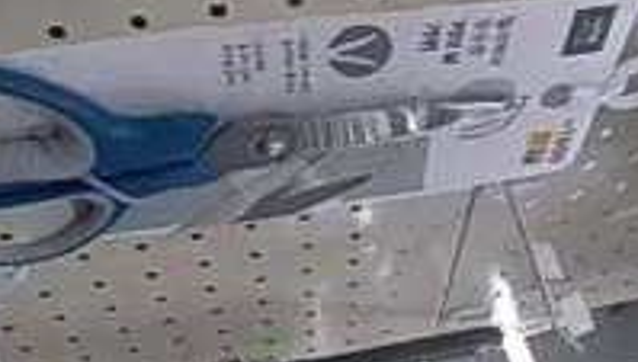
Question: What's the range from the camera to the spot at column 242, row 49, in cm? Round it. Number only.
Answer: 17

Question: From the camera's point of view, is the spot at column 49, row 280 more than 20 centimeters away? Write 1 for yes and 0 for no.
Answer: 1

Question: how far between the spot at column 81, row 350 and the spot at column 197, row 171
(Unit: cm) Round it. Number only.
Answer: 30

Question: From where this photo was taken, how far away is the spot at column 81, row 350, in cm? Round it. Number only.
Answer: 44

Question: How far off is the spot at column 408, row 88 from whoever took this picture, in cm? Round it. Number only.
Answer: 19

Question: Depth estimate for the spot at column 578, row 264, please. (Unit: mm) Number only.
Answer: 500

